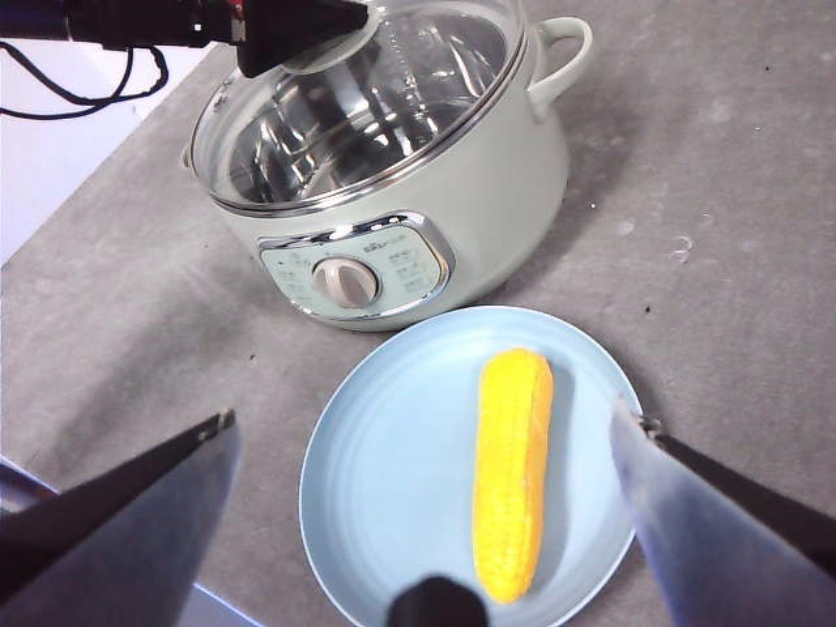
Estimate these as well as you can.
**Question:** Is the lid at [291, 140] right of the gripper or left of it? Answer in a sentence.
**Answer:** Aligning the TCP with the lid at [291, 140] requires a shift to the left.

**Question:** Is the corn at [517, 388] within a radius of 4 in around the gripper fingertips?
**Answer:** No

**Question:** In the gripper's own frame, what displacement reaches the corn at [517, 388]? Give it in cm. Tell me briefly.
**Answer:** Go 4.9 cm right, 8.3 cm down and 16.8 cm forward.

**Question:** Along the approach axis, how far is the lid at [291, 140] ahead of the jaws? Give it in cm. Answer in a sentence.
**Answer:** Along the tool axis, the lid at [291, 140] sits beyond the tool tip by 37.5 cm.

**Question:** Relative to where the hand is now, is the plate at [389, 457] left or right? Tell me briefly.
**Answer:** The plate at [389, 457] is positioned to the gripper's left.

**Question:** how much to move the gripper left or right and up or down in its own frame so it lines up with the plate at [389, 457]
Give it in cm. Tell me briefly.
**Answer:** Go 2.3 cm left and 14.4 cm down.

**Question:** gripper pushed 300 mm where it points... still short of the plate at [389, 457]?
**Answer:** No

